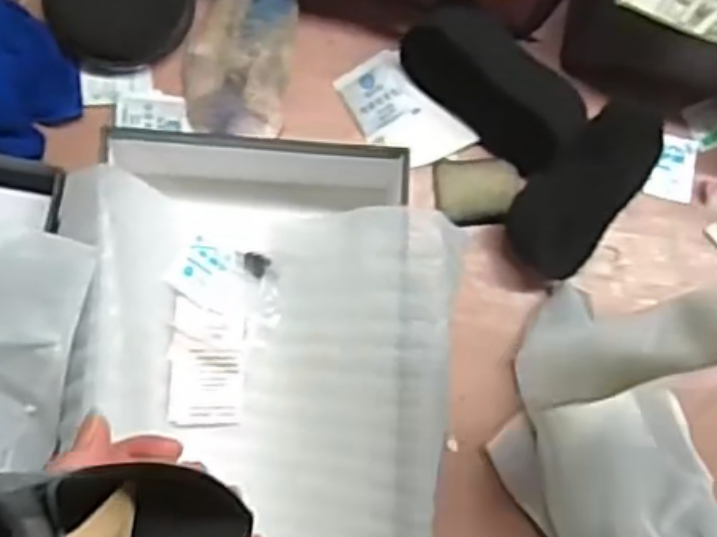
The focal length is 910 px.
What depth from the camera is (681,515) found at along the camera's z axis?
529 millimetres

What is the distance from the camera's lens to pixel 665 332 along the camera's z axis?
15.49 inches

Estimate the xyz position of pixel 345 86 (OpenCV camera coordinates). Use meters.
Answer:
(-0.008, -0.123, 0.630)

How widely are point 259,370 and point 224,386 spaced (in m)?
0.025

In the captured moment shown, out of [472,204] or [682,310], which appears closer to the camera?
[682,310]

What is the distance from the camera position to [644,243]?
0.633 metres

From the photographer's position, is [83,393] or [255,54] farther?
[255,54]

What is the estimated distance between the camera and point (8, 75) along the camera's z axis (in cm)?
58.7

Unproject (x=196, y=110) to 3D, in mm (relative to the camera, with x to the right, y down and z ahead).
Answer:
(-106, -104, 615)

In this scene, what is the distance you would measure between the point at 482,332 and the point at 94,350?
0.834 ft

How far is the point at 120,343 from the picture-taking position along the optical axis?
503mm

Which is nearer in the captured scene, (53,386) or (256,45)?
(53,386)

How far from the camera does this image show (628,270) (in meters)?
0.635

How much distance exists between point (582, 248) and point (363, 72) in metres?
0.191

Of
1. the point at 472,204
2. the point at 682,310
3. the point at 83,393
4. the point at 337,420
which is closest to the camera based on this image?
the point at 682,310

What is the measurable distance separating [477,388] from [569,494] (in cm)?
10.4

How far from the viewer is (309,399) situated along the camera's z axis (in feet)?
1.860

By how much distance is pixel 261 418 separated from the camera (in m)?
0.582

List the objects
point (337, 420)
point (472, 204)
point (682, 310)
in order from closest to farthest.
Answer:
point (682, 310)
point (337, 420)
point (472, 204)

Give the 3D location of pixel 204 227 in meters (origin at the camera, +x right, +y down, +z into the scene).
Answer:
(-0.100, -0.026, 0.598)

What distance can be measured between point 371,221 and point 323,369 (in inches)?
3.83

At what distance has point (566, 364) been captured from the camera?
0.418 metres

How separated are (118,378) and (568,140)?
313mm
